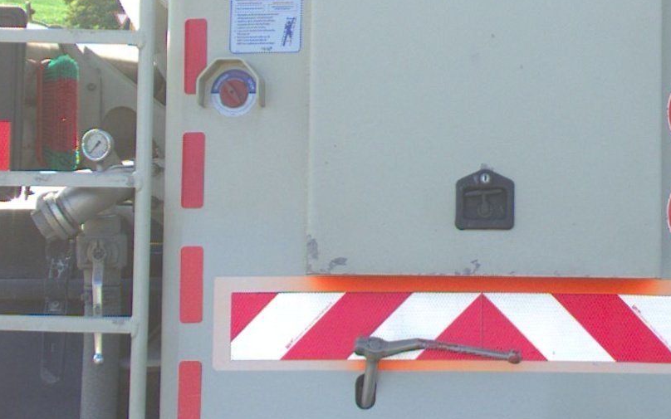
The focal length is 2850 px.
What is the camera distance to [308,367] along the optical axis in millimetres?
5858

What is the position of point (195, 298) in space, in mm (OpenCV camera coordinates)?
(-293, 185, 5997)

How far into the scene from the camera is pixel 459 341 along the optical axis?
5.85m

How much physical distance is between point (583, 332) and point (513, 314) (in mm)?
147

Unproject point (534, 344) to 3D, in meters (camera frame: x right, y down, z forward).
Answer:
(0.41, 0.28, 5.82)

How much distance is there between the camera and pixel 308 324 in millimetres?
5871

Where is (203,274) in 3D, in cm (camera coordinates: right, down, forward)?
(-28, 13, 594)

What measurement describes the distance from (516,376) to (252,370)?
0.55 metres

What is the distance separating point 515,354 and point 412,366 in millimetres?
213

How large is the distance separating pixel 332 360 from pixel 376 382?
4.0 inches

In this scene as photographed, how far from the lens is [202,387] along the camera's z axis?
5.95 meters

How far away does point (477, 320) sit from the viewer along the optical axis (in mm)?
5864

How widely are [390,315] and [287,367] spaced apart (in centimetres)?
24

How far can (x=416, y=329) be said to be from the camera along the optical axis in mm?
5870

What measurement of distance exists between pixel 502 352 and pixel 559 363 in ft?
0.39

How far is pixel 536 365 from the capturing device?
5819 mm

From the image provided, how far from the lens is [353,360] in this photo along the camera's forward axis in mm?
5895

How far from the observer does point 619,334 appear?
582cm
